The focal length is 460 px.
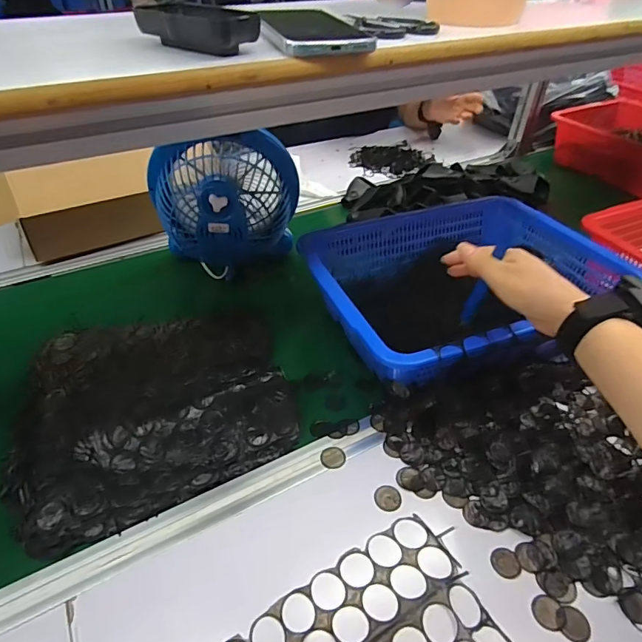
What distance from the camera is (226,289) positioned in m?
0.741

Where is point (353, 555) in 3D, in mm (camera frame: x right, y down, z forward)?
(30, 224, 435)

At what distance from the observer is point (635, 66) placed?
61.78 inches

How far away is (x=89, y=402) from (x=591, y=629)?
56.5 centimetres

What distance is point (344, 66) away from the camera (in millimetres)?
386

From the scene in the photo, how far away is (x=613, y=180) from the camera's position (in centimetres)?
103.0

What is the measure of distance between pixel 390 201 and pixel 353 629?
0.728 metres

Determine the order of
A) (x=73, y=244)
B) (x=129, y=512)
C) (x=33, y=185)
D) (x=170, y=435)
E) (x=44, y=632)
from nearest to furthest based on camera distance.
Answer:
(x=44, y=632), (x=129, y=512), (x=170, y=435), (x=33, y=185), (x=73, y=244)

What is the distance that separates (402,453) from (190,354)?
32.2 cm

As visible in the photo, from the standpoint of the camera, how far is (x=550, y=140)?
119.1 cm

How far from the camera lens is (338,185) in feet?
3.427

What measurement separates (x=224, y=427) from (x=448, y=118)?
99.1cm

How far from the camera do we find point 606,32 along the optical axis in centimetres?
51.5

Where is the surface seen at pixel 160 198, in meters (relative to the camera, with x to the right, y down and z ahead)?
(-0.243, -0.185, 0.685)

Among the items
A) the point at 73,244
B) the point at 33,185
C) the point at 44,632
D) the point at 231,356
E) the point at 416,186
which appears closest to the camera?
the point at 44,632

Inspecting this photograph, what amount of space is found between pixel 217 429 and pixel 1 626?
0.245m

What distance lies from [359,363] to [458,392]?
0.129 metres

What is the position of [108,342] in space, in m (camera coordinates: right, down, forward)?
(-0.299, 0.030, 0.633)

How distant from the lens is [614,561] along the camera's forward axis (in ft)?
1.414

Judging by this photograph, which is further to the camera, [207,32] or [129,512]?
[129,512]

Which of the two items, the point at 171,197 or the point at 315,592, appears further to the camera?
the point at 171,197

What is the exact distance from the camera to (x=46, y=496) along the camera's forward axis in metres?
0.457

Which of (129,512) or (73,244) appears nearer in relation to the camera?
(129,512)
